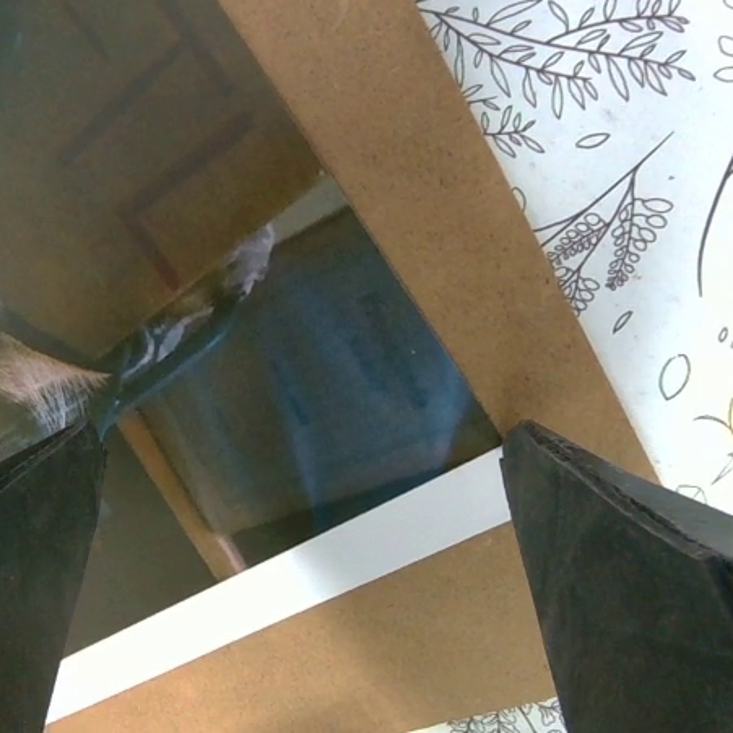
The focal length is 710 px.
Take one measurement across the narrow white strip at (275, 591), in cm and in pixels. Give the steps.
Physical size ≈ 1.6 cm
Endpoints: (262, 563), (288, 616)
Apparent size = √((288 - 262)² + (616 - 563)²) = 59 px
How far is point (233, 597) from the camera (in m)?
0.186
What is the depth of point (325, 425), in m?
0.165
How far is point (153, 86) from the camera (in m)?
0.154
